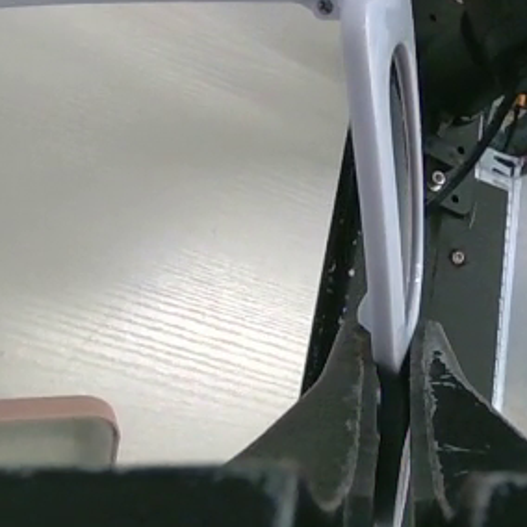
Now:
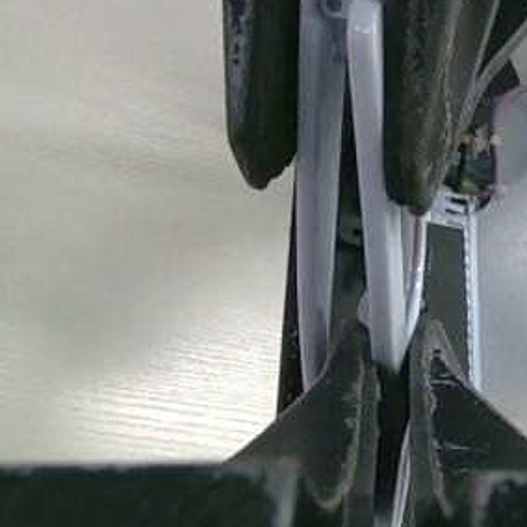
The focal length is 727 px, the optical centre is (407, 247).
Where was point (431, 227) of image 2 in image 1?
[478, 186]
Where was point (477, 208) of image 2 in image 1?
[523, 172]
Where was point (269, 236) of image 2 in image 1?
[320, 167]
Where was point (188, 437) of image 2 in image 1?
[221, 353]
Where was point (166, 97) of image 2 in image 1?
[234, 11]
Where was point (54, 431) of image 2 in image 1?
[93, 327]
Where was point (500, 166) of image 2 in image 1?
out of view
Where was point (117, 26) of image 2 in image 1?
out of view
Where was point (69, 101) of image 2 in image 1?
out of view
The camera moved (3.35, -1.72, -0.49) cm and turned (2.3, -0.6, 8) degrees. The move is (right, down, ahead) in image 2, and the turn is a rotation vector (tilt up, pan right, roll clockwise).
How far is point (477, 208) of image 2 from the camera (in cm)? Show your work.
In image 1: (523, 172)
Lens distortion: small
Corrected for the turn = (523, 172) rotated by (-2.3, 0.6, -8) degrees = (521, 185)
Shift in x = 521 - 477 = 44 px
Pixels from centre = 521 - 407 = 114 px
Depth = (focal length * move right - pixels from centre * move ahead) / shift = (727 * 3.35 - 114 * (-0.49)) / 44 = (2435.45 - (-55.86)) / 44 = 2491.31 / 44 = 56.6 cm
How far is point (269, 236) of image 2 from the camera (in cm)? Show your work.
In image 1: (320, 167)
Lens distortion: small
Corrected for the turn = (320, 167) rotated by (-2.3, 0.6, -8) degrees = (320, 209)
Shift in x = 320 - 269 = 51 px
Pixels from centre = 320 - 407 = -87 px
Depth = (focal length * move right - pixels from centre * move ahead) / shift = (727 * 3.35 - (-87) * (-0.49)) / 51 = (2435.45 - 42.63) / 51 = 2392.82 / 51 = 46.9 cm
